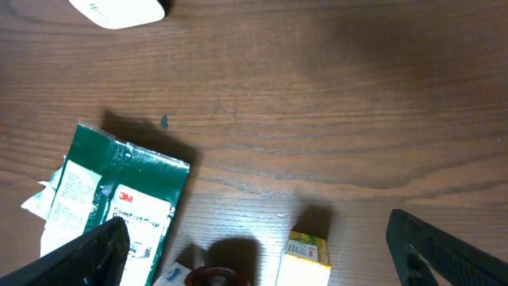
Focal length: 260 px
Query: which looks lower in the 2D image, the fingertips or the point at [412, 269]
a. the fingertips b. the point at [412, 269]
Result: b
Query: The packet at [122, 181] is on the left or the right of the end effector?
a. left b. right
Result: a
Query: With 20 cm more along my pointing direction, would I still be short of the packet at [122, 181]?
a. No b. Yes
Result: a
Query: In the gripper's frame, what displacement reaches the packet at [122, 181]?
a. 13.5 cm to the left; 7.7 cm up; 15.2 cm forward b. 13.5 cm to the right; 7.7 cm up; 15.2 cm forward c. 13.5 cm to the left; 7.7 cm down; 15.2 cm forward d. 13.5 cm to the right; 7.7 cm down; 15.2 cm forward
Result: c
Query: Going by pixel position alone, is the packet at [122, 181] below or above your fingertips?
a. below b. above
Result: b
